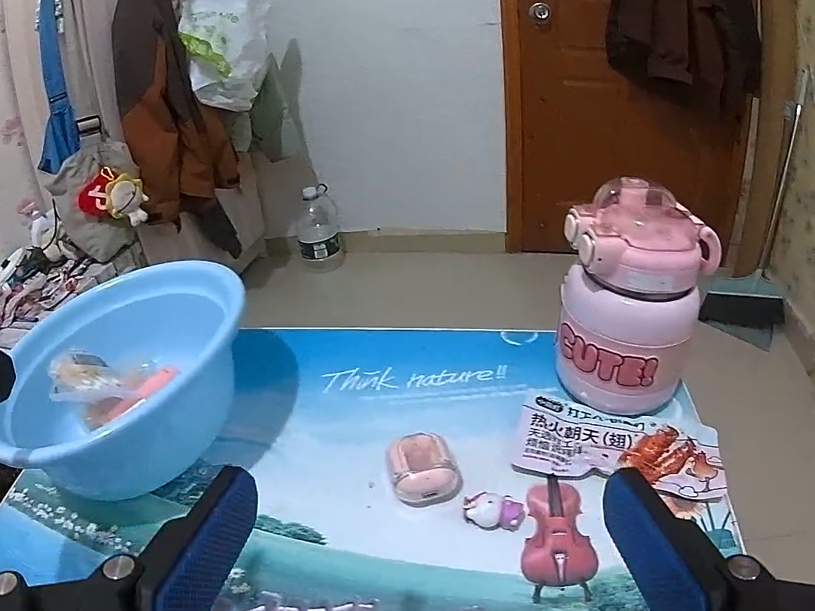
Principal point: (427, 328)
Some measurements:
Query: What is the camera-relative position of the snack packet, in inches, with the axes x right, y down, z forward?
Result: (5.2, 3.0, 11.7)
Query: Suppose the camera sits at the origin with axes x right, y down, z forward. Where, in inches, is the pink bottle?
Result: (5.0, -0.4, 10.9)
